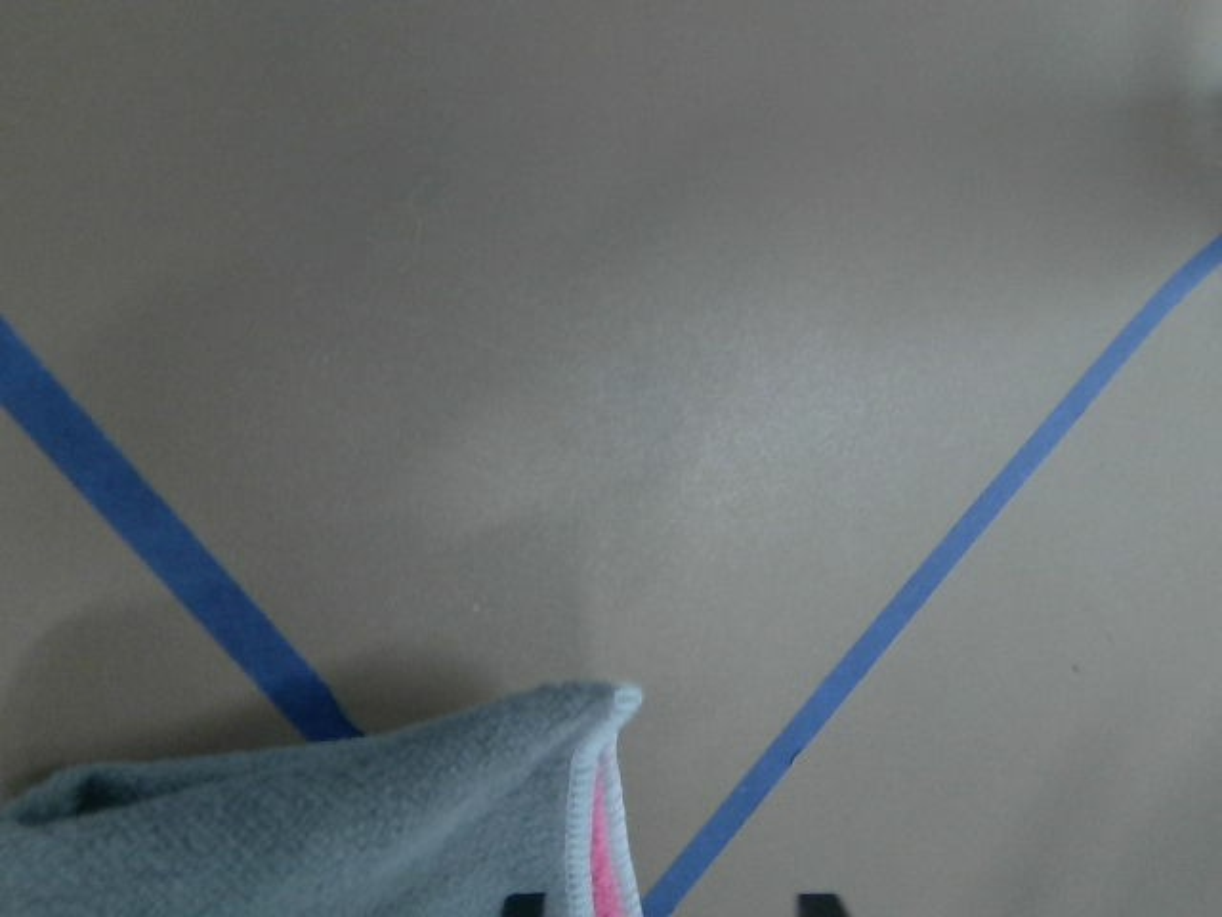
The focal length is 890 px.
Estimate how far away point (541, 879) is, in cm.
19.6
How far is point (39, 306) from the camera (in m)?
0.167
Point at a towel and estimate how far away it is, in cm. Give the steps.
Location: (447, 816)
Endpoints: (16, 800), (621, 800)
Size in pixels = 621 - 16 = 605 px
Physical size ≈ 12.6 cm
Depth = focal length * physical size / size in pixels = 890 * 12.6 / 605 = 18.5 cm
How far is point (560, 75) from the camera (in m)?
0.214
